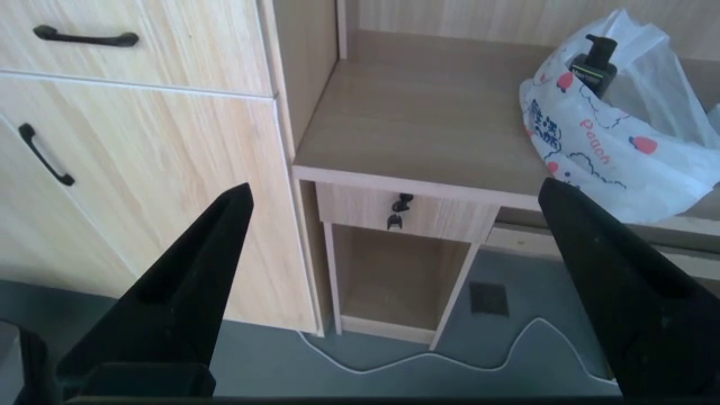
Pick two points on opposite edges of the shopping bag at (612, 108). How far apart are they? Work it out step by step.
Actual size ≈ 28.5 cm
Opposite edges: (564, 43), (686, 209)
Apparent size = √((686 - 564)² + (209 - 43)²) = 206 px
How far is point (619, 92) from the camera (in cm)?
58.7
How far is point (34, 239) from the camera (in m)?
0.812
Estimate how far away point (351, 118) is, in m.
0.595
